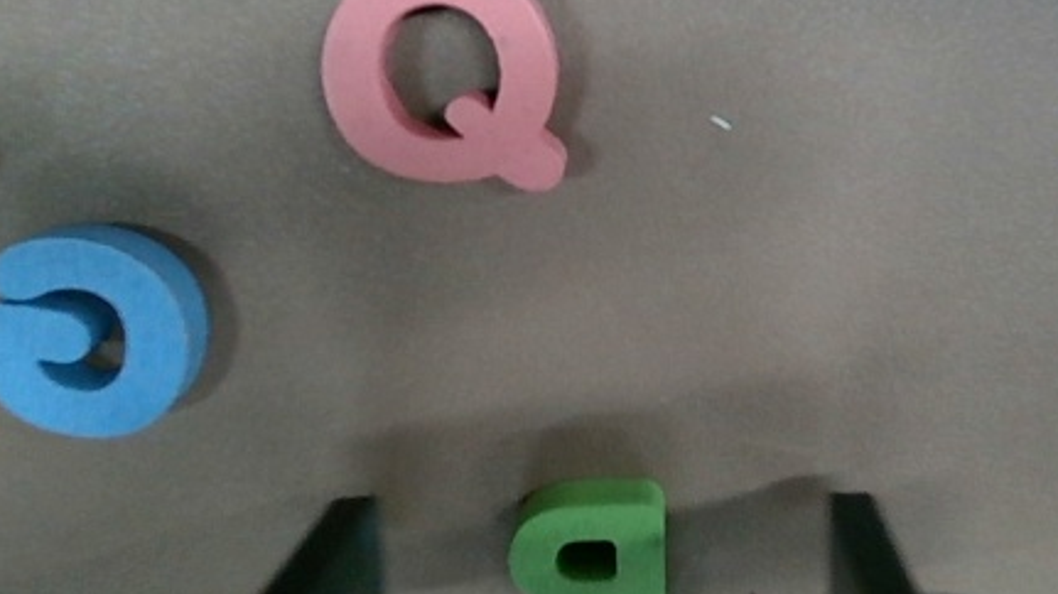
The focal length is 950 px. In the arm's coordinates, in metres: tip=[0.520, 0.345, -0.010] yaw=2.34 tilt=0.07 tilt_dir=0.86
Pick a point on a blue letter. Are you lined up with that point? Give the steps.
Blue letter: at (92, 332)
Spot straight below the gripper: (603, 526)
Error right in the picture ≈ -0.075 m
Error up in the picture ≈ 0.042 m
Picture right, in the arm's axes = (cos(yaw), sin(yaw)) = (cos(2.34), sin(2.34)) = (-0.696, 0.718)
Picture up, in the arm's axes = (-sin(yaw), cos(yaw)) = (-0.718, -0.696)
Move = error right · picture right + error up · picture up = -0.075 · (-0.696, 0.718) + 0.042 · (-0.718, -0.696) = (0.022, -0.083) m
Goal = tip + move = (0.520, 0.345) + (0.022, -0.083) = (0.542, 0.262) m
Distance to move = √(0.022² + (-0.083)²) = 0.086 m
Lined up (within 0.02 m)? 0.086 ≥ 0.02, so no
